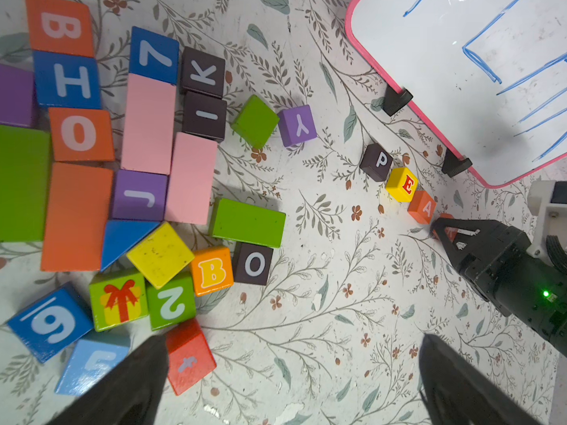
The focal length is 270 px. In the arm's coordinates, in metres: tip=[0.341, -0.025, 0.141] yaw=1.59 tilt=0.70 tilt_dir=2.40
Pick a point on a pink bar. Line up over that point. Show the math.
Pink bar: at (150, 97)
Going straight down, the gripper lands at: (219, 273)
Gap right in the picture ≈ -0.045 m
Gap up in the picture ≈ 0.118 m
Picture right, in the arm's axes = (cos(yaw), sin(yaw)) = (cos(1.59), sin(1.59)) = (-0.019, 1.000)
Picture up, in the arm's axes = (-sin(yaw), cos(yaw)) = (-1.000, -0.019)
Move = gap right × picture right + gap up × picture up = -0.045 × (-0.019, 1.000) + 0.118 × (-1.000, -0.019) = (-0.117, -0.047) m
New position = tip + move = (0.341, -0.025) + (-0.117, -0.047) = (0.224, -0.072) m
Length of the move = √((-0.117)² + (-0.047)²) = 0.126 m
Lined up to begin with (within 0.02 m)? 0.126 ≥ 0.02, so no
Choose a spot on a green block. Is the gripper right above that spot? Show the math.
Green block: at (14, 152)
Going straight down, the gripper lands at: (219, 273)
Gap right in the picture ≈ -0.112 m
Gap up in the picture ≈ 0.077 m
Picture right, in the arm's axes = (cos(yaw), sin(yaw)) = (cos(1.59), sin(1.59)) = (-0.019, 1.000)
Picture up, in the arm's axes = (-sin(yaw), cos(yaw)) = (-1.000, -0.019)
Move = gap right × picture right + gap up × picture up = -0.112 × (-0.019, 1.000) + 0.077 × (-1.000, -0.019) = (-0.075, -0.113) m
New position = tip + move = (0.341, -0.025) + (-0.075, -0.113) = (0.266, -0.138) m
Length of the move = √((-0.075)² + (-0.113)²) = 0.136 m
Lined up (within 0.02 m)? 0.136 ≥ 0.02, so no
